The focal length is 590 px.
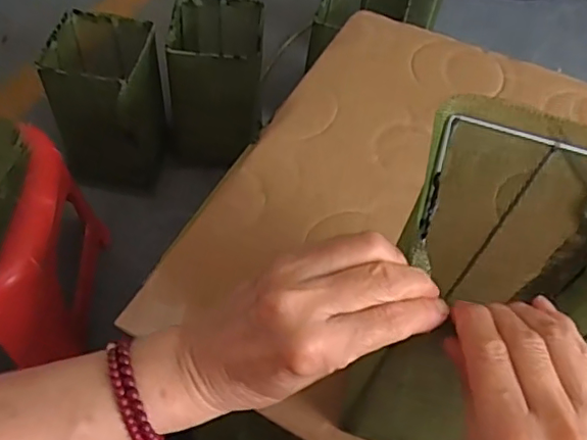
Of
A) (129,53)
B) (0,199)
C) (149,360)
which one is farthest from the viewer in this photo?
(129,53)

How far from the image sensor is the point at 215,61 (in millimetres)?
929

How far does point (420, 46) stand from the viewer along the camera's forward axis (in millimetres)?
781

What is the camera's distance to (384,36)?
31.19 inches

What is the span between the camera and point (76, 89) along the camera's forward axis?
2.846 ft

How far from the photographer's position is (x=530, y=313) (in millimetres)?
293

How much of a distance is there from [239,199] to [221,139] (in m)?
0.43

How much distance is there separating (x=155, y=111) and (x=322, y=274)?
0.80 metres

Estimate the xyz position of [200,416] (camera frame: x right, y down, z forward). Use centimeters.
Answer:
(-4.8, 10.1, 30.3)

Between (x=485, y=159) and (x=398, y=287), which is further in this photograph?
(x=485, y=159)

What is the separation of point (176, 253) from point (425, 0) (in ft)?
2.25

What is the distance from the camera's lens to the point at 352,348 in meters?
0.26

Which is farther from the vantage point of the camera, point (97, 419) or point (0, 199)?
point (0, 199)

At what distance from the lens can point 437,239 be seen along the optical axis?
0.69m

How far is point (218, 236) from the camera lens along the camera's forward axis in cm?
60.4

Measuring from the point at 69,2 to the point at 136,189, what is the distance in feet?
2.07

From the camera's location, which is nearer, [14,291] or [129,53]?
[14,291]

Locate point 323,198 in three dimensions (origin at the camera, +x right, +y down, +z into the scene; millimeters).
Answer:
(32, -23, 642)

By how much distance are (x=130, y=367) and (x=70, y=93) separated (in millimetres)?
677

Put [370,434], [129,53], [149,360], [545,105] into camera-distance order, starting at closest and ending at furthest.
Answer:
[149,360] → [370,434] → [545,105] → [129,53]

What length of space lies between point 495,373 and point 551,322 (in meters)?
0.04

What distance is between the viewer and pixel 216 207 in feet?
2.03

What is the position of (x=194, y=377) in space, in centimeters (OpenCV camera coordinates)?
(-5.0, 8.0, 29.9)
